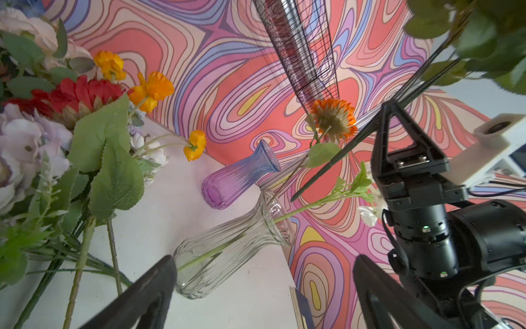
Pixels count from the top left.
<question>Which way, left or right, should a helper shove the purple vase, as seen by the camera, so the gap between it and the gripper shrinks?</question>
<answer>Right</answer>
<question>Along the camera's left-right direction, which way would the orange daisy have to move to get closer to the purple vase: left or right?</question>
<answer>Left</answer>
